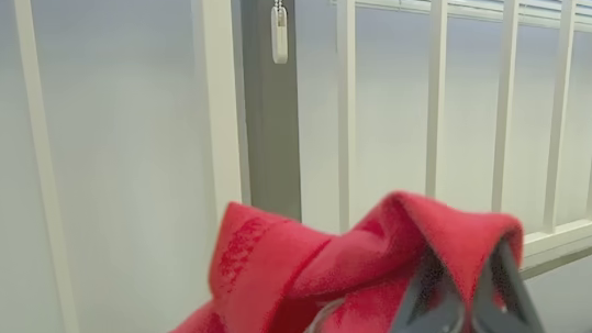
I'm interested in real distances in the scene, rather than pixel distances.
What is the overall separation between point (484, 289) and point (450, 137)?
3.718ft

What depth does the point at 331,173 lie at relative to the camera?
1087 millimetres

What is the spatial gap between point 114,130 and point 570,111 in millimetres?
1031

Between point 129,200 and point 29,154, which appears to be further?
point 129,200

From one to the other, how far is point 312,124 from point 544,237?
0.60m

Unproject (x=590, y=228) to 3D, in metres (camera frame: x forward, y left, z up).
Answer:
(1.259, -0.753, -0.154)

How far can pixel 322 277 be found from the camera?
9.5cm

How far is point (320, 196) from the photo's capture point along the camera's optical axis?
3.548 feet

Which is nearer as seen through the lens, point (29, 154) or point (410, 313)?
point (410, 313)

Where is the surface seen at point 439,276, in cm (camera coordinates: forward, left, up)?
(8.5, -2.3, -1.8)

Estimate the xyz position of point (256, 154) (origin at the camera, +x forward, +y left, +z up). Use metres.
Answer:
(1.008, 0.064, 0.020)

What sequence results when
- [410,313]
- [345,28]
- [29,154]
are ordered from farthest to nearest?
[345,28], [29,154], [410,313]

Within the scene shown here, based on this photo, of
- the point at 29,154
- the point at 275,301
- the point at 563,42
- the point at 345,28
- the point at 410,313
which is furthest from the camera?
the point at 563,42

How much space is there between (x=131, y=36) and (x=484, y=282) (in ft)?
3.06

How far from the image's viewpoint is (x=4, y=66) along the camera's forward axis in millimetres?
862

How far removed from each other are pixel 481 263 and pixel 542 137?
4.387ft

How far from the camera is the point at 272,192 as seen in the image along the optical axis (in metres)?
1.02

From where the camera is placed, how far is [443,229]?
80 millimetres

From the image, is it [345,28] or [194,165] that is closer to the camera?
[345,28]

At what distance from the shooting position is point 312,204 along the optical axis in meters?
1.08

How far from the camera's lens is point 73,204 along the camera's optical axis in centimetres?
93.2

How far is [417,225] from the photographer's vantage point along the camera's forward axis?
8.6 cm

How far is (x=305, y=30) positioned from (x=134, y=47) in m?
0.28
